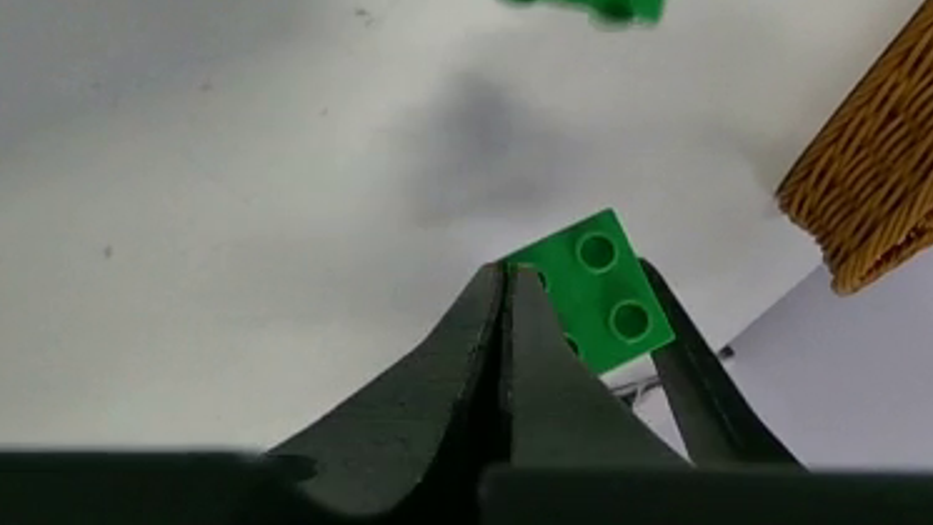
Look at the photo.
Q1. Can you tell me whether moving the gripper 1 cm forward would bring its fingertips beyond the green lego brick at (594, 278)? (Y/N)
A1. N

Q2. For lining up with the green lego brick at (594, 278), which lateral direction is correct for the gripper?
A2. right

